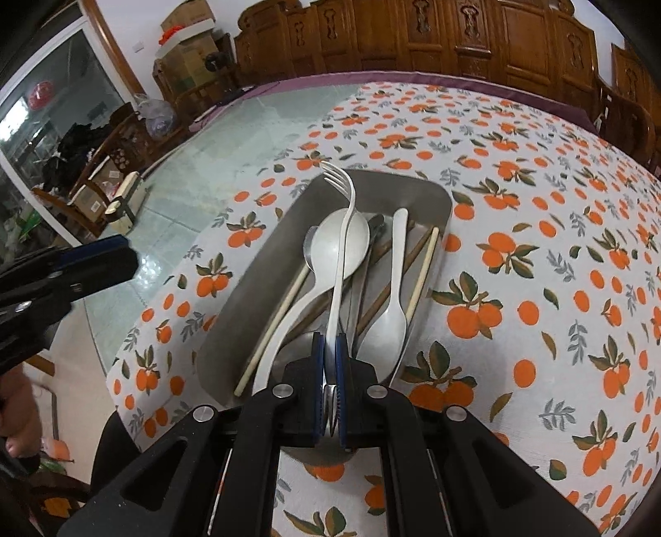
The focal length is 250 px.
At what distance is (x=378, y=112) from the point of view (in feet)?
1.244

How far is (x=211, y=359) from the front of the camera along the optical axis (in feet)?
0.523

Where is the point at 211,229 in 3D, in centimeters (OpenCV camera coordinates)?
(-15.6, -6.6, 30.9)

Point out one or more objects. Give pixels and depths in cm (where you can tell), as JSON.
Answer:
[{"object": "steel tray", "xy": [256, 264], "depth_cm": 18.7}, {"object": "white plastic fork", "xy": [339, 267]}, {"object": "slimmer spoon", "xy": [388, 326], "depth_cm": 17.4}]

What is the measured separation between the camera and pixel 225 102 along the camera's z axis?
123.5cm

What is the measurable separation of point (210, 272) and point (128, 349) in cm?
15.9

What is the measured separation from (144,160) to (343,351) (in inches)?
60.14

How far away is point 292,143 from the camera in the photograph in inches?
14.99

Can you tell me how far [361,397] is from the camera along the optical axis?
0.250 ft

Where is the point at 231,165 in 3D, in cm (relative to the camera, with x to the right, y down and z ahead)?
(-18.0, -20.9, 41.4)

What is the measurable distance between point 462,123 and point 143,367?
0.560 meters

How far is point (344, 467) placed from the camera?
138mm

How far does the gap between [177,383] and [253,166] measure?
34.1cm

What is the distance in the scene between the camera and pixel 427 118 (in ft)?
1.097

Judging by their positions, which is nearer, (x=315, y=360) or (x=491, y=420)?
(x=315, y=360)

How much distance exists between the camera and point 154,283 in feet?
0.978

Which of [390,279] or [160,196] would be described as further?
[160,196]

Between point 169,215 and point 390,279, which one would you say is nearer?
point 390,279
